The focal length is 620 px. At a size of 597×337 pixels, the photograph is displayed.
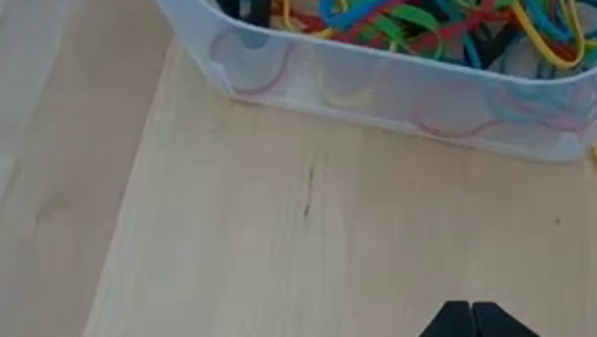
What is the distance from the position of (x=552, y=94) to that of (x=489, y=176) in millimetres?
53

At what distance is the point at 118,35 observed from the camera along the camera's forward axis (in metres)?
0.30

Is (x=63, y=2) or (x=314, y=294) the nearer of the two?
(x=314, y=294)

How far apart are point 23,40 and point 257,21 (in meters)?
0.11

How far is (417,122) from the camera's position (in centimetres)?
25.8

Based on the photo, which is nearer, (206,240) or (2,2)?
(206,240)

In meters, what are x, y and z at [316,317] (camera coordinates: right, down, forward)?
(0.007, 0.056, 0.229)

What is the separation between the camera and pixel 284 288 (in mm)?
235

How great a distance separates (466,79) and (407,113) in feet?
0.15

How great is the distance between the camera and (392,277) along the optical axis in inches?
9.15

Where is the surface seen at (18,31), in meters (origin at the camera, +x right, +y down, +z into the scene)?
(-0.124, -0.061, 0.306)

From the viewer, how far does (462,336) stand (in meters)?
0.09

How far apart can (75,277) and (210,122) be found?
82mm

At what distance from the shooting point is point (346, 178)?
25.5cm

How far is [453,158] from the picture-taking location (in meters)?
0.25

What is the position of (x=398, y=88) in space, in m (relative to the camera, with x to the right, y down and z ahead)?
(0.039, -0.030, 0.238)

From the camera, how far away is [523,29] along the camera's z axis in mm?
250

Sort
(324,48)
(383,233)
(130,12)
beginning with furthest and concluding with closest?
(130,12)
(383,233)
(324,48)

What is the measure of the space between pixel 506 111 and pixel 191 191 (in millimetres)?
129

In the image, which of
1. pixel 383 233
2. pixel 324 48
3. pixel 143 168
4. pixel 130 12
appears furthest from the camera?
pixel 130 12

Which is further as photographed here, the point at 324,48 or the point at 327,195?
the point at 327,195

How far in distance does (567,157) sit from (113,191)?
18.7cm

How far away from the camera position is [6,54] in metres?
0.30
